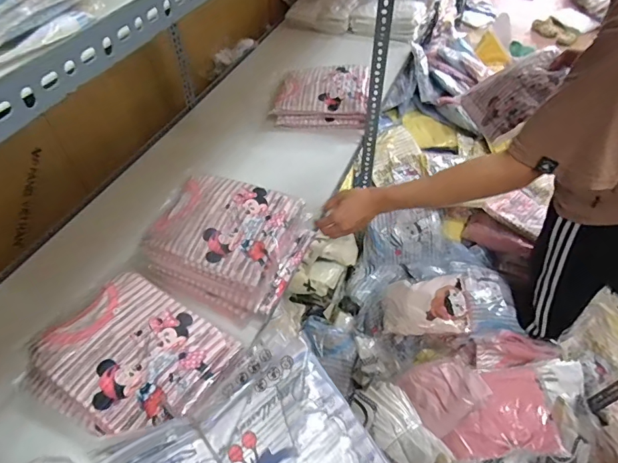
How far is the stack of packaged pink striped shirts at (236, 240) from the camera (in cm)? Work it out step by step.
Endpoints: (162, 210), (293, 273)
Real span: about 31.4 cm
Apparent span = sqrt((293 - 162)^2 + (273 - 210)^2) = 145 px
Focal length: about 430 px
Distance from the camera = focal length * real span / apparent span = 430 * 31.4 / 145 = 93.1 cm
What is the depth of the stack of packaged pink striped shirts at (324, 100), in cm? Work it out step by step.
Endpoints: (273, 96), (368, 98)
Real span: about 29.5 cm
Apparent span = sqrt((368 - 273)^2 + (98 - 96)^2) = 95 px
Distance from the camera = focal length * real span / apparent span = 430 * 29.5 / 95 = 133.5 cm
